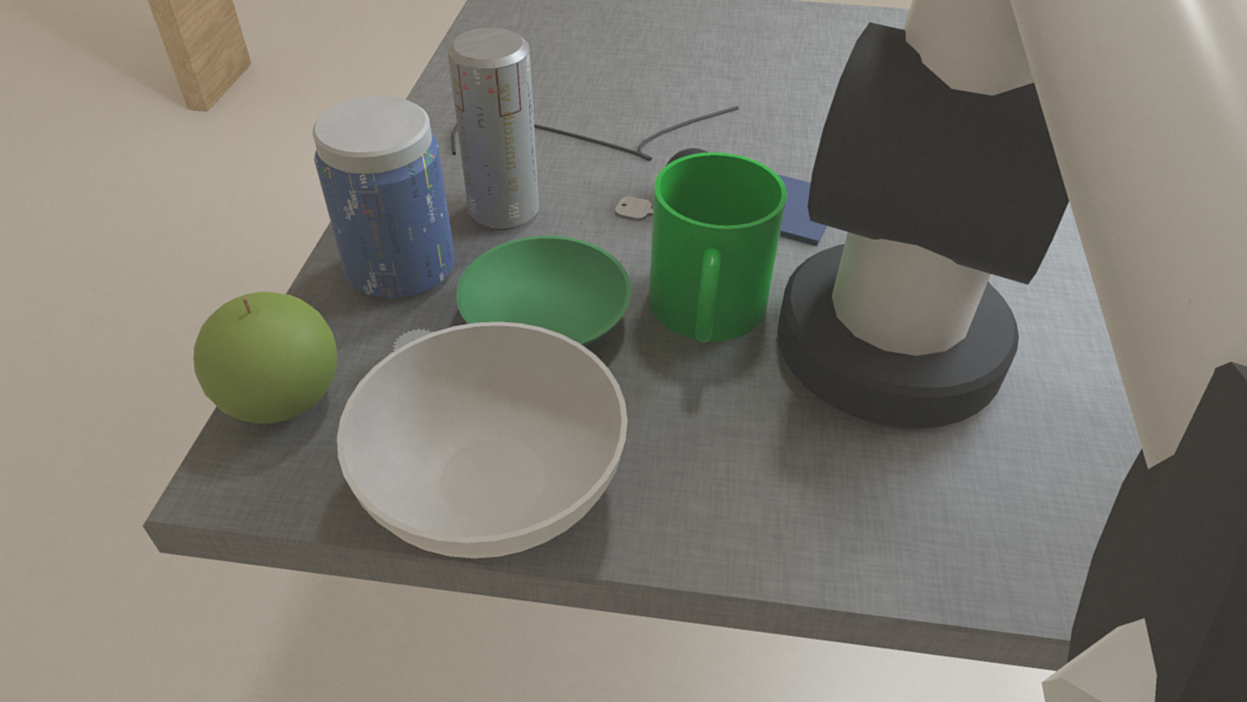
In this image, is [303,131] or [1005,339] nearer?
[1005,339]

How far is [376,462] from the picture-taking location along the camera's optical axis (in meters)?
0.467

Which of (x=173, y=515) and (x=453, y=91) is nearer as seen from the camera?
(x=173, y=515)

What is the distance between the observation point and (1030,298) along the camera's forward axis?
60.7cm

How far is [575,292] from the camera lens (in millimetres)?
597

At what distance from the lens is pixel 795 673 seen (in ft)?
3.449

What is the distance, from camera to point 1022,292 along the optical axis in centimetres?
61.2

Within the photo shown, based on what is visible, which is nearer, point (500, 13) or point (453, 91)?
point (453, 91)

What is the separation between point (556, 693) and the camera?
40.53 inches

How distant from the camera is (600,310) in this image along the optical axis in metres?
0.581

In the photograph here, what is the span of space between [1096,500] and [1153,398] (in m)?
0.278

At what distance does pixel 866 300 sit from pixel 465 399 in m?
0.239

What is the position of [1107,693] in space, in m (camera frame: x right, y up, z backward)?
(0.107, -0.076, -0.195)

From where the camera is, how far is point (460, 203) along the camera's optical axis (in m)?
0.674

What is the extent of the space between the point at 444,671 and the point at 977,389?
0.771 metres

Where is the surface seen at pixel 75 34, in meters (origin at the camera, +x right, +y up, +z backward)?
(-1.362, 0.786, -2.187)

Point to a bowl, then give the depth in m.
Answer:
(483,438), 0.506 m

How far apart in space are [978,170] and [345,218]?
1.198ft
